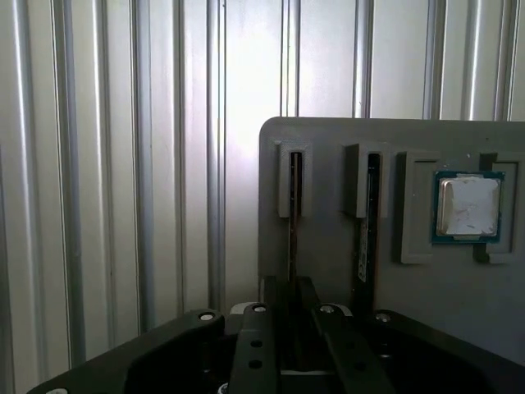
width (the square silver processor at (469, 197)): 32 mm
